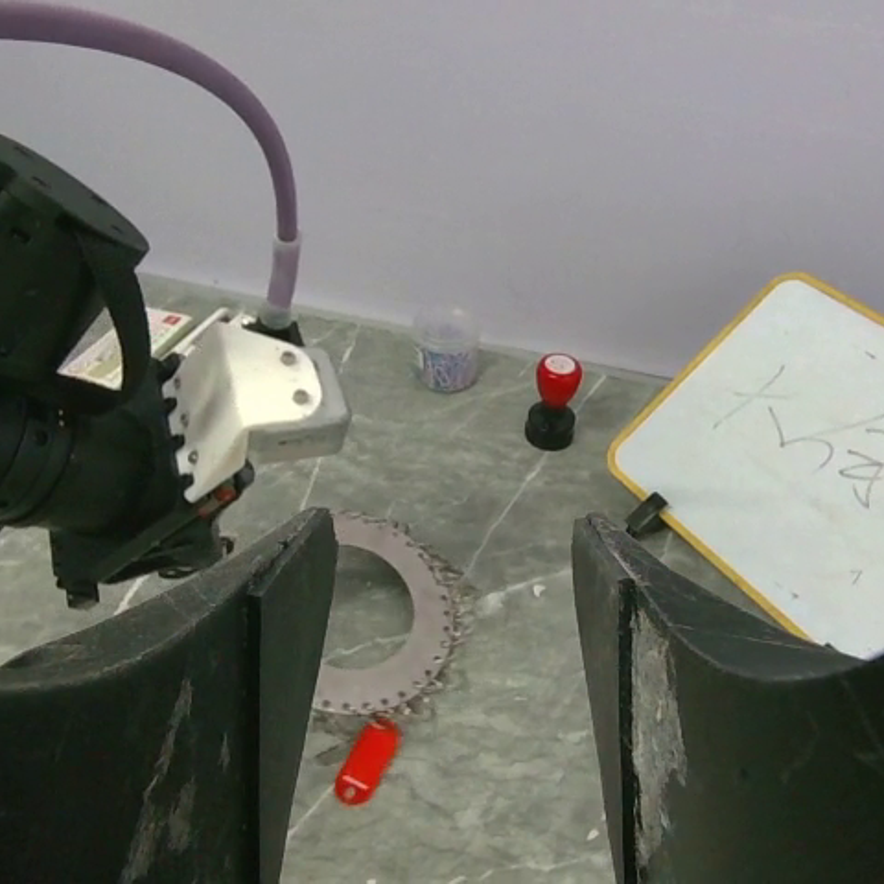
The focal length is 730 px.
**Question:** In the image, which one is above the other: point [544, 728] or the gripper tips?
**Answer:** the gripper tips

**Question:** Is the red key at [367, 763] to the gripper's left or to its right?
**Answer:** left

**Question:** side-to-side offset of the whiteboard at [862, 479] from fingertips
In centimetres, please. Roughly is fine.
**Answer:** 25 centimetres right

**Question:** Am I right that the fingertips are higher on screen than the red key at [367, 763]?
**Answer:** yes

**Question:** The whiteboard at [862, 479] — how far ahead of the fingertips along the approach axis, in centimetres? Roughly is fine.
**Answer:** around 20 centimetres

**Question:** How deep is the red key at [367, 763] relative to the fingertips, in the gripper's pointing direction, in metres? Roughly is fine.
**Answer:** around 0.03 metres

